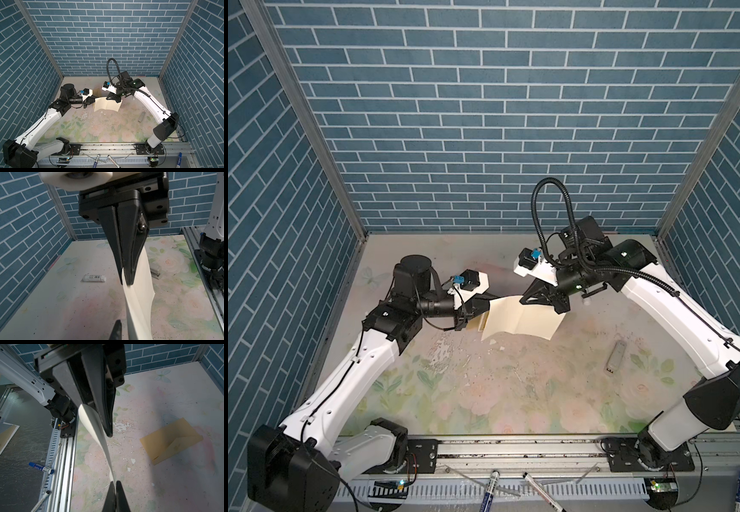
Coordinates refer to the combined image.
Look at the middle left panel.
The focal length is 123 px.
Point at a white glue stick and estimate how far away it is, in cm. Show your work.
Pixel: (94, 278)
Edge pixels: (82, 278), (106, 278)
Size in the image = 106 − 82 = 24 px
Actual size ≈ 10.5 cm
Depth = focal length × actual size / size in the image = 123 × 10.5 / 24 = 53.8 cm
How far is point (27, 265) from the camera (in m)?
0.57
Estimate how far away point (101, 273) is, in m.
0.57
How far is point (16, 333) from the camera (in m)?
0.42
